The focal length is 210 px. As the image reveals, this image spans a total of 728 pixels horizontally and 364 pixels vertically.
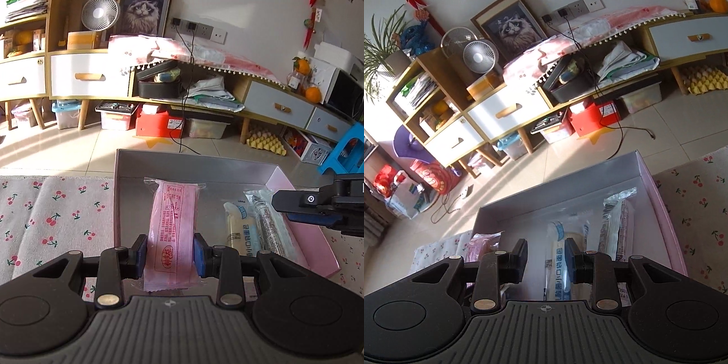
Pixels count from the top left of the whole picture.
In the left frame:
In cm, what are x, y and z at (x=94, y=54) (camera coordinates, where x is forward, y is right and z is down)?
(68.7, -34.7, -52.8)

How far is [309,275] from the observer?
0.07m

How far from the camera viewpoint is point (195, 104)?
2.980 ft

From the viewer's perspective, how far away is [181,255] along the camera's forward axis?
0.14 metres

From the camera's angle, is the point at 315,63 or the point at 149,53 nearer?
the point at 149,53

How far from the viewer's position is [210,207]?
0.27 m

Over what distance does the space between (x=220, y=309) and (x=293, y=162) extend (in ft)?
4.41

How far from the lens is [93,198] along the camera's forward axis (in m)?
0.24

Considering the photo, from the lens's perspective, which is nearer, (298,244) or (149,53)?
(298,244)

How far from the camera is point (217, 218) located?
10.24 inches

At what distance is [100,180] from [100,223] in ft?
0.23

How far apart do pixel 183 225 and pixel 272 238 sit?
0.13m

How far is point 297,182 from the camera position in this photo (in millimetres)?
1032

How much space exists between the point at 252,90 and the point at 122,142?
675mm

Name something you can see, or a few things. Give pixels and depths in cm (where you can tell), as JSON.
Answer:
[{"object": "clear packet", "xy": [269, 224]}, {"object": "shallow pink box", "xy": [308, 240], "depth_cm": 24.3}, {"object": "blue stool", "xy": [355, 151]}, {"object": "worktop stand wooden cabinets", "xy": [87, 75], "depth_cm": 73.8}, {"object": "white packet", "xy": [241, 232], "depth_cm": 21.6}, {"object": "pink packet", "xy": [172, 224], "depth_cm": 14.8}]

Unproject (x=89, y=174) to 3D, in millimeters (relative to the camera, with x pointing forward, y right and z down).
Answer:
(736, -352, -30)

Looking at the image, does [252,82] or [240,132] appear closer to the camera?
[252,82]

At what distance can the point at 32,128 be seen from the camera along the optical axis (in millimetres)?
875
